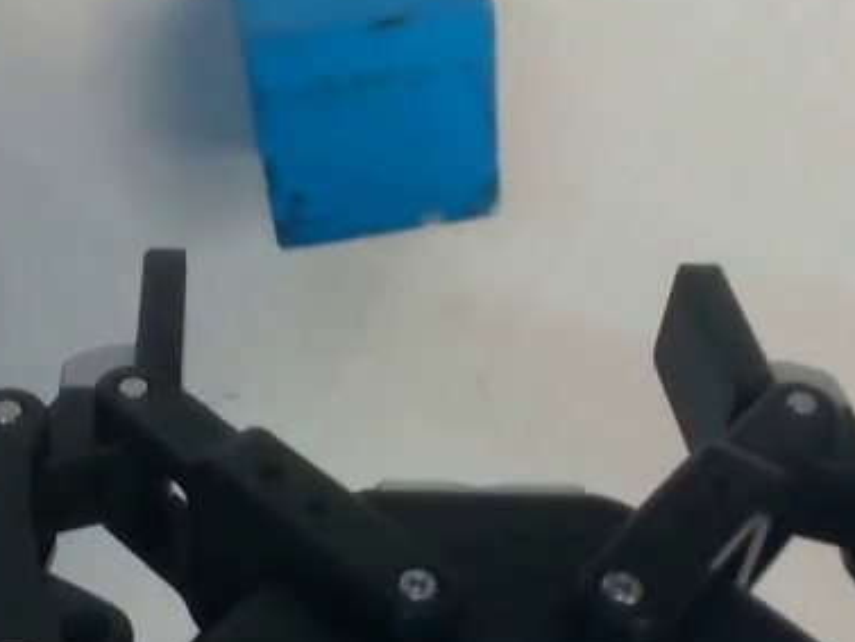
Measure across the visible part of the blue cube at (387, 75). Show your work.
Physical span ≈ 5.0 cm
Edges: (250, 98), (494, 58)
Span in the image = sqrt((494 - 250)^2 + (98 - 58)^2) = 247 px
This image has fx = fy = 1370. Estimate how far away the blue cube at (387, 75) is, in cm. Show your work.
Distance = focal length * physical span / span in the image = 1370 * 5.0 / 247 = 27.7 cm
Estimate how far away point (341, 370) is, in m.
0.387
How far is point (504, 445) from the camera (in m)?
0.408
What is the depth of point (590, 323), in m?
0.383
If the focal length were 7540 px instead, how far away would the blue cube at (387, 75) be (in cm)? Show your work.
Distance = focal length * physical span / span in the image = 7540 * 5.0 / 247 = 152.6 cm
